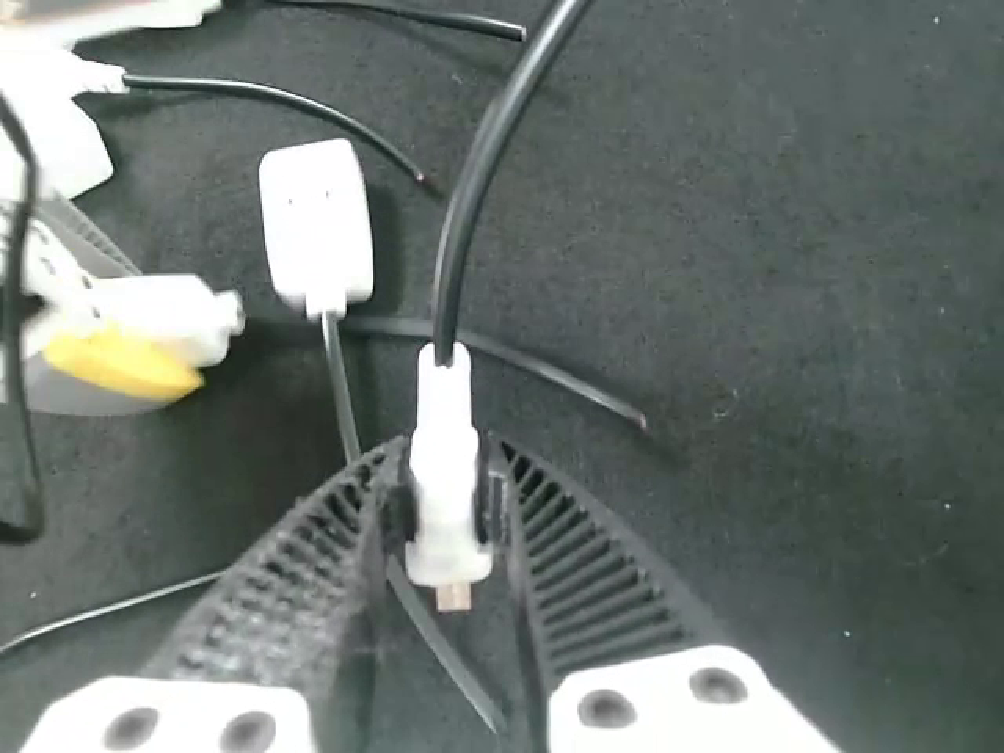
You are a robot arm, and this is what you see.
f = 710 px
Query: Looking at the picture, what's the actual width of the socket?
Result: 3.2 cm
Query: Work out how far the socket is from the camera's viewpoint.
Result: 21.6 cm
